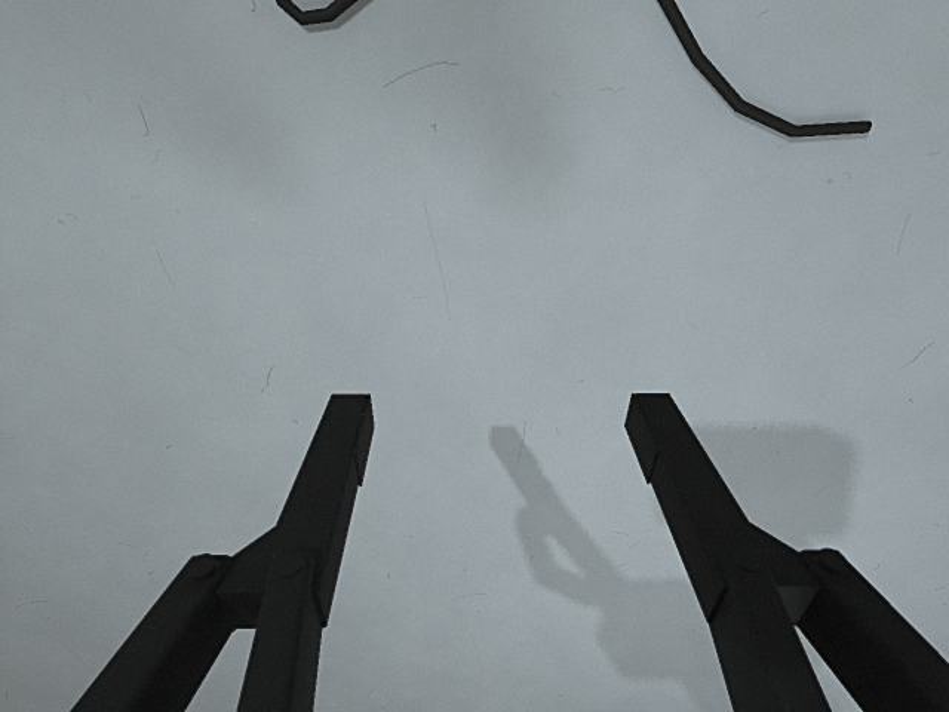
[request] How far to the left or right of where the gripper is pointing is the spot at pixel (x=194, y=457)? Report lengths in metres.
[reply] left: 0.150 metres
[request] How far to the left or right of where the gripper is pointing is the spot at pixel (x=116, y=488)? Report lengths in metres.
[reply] left: 0.199 metres
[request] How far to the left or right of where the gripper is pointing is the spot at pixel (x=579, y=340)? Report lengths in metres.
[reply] right: 0.040 metres
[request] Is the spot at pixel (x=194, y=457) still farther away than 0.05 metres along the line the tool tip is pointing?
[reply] yes
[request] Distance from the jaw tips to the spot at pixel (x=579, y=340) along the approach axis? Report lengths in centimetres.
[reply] 8.3 centimetres
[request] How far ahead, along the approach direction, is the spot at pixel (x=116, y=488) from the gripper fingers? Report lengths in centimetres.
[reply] 8.9 centimetres
